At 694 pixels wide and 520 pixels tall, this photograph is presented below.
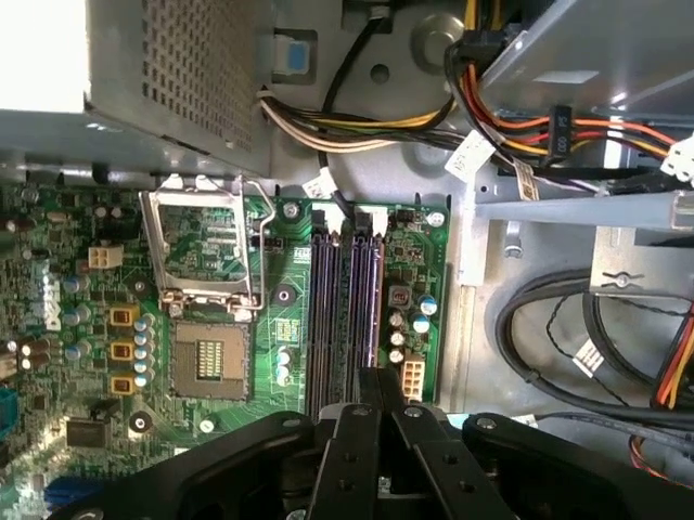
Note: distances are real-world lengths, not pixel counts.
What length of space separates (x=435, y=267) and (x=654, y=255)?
0.09m

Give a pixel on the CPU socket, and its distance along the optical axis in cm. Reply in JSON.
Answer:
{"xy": [207, 354], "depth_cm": 22.3}

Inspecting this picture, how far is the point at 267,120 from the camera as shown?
20.9cm

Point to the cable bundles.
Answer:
(432, 122)

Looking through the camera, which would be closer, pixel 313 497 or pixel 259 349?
pixel 313 497

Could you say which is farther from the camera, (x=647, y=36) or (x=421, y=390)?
(x=421, y=390)

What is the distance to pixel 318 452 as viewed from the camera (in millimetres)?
108

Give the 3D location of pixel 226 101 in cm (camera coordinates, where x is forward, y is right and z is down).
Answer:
(14.5, -4.1, -5.6)

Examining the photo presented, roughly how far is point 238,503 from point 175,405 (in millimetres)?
148

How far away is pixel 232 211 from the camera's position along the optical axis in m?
0.21

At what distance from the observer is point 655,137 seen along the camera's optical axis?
186mm

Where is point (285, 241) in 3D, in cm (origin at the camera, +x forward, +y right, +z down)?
(21.4, -3.1, -1.2)

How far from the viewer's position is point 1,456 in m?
0.23

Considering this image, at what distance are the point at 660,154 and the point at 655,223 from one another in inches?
5.34

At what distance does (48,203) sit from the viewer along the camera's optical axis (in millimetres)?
214

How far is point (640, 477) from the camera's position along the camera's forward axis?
8.4cm

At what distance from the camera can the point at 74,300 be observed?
8.69 inches

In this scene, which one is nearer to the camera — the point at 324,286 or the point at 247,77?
the point at 247,77

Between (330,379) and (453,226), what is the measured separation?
10.1cm
